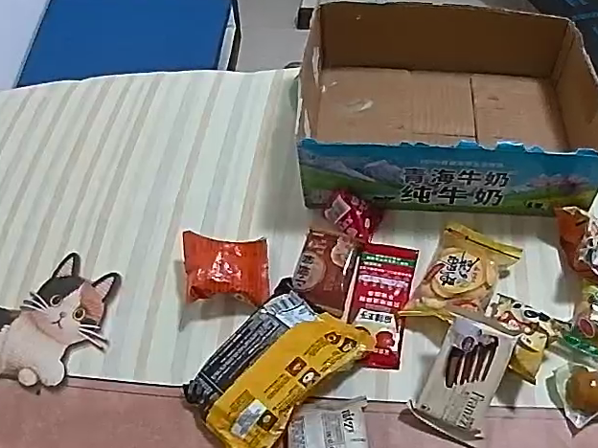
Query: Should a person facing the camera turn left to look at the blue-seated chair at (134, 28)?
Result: no
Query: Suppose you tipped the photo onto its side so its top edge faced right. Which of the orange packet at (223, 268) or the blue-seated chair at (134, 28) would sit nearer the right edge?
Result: the blue-seated chair
